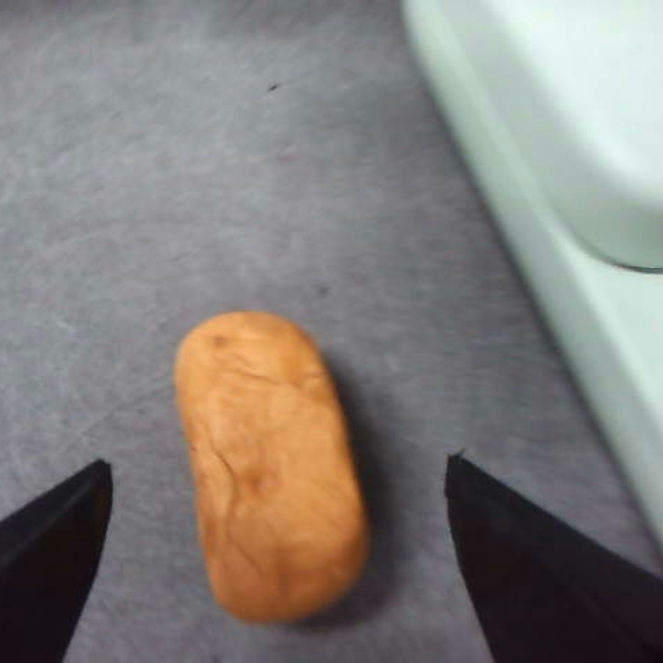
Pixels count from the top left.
The distance separating the potato from the fingertips is 5 cm.
